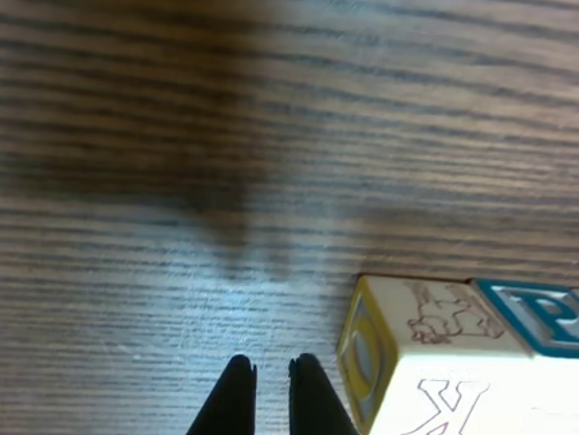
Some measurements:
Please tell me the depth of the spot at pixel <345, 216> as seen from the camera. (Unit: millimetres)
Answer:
106
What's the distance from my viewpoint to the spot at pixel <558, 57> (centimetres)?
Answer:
9.6
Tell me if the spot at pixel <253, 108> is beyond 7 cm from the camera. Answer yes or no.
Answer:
yes
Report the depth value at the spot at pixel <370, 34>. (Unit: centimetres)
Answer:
8.9
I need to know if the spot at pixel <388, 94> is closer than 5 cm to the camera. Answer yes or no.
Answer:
no
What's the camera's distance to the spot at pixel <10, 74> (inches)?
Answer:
3.3
